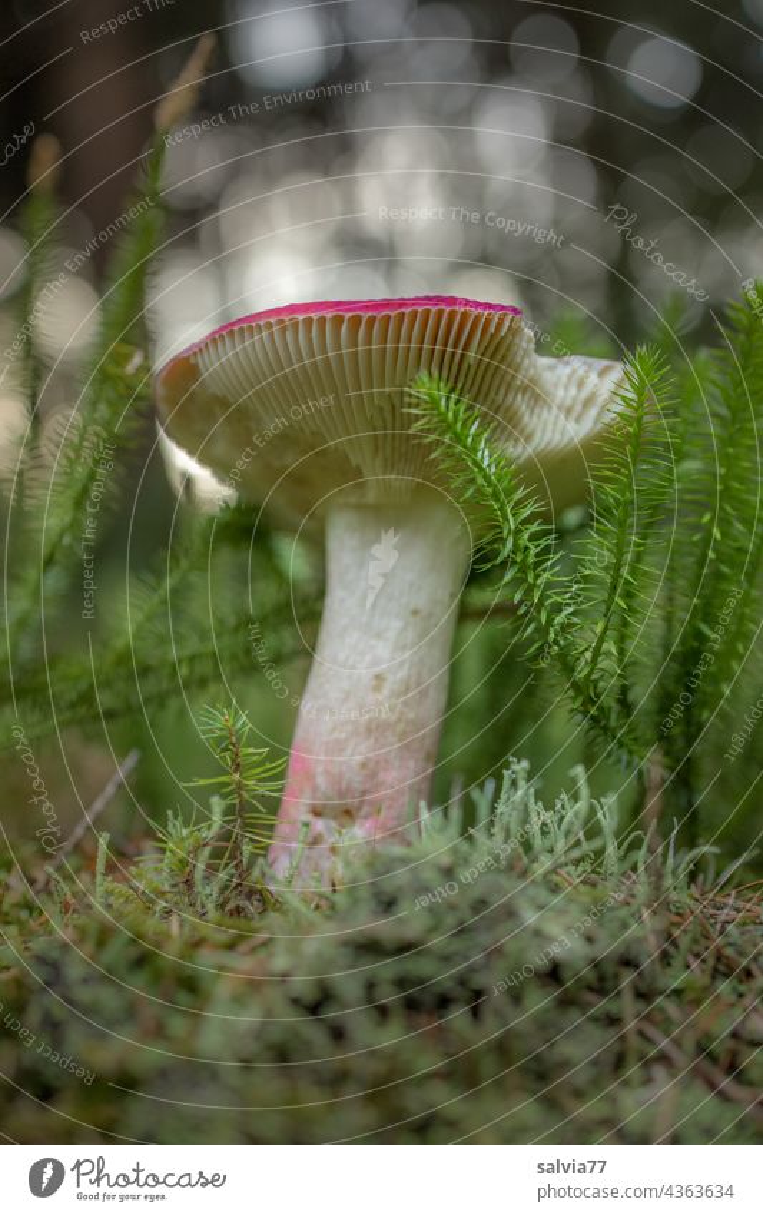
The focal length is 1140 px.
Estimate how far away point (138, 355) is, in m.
0.204
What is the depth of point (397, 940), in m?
0.138
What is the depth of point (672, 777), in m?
0.191
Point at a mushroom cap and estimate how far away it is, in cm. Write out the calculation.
Pixel: (355, 404)
Endpoints: (158, 404), (609, 395)
Span in pixels = √((609 − 158)² + (404 − 395)²) = 451 px
Actual span ≈ 7.5 cm
Depth = focal length × actual span ÷ span in pixels = 1140 × 7.5 ÷ 451 = 19.0 cm
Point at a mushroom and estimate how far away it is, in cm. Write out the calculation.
Pixel: (372, 520)
Endpoints: (334, 880), (390, 301)
Span in pixels = √((390 − 334)² + (880 − 301)²) = 582 px
Actual span ≈ 10.2 cm
Depth = focal length × actual span ÷ span in pixels = 1140 × 10.2 ÷ 582 = 20.0 cm
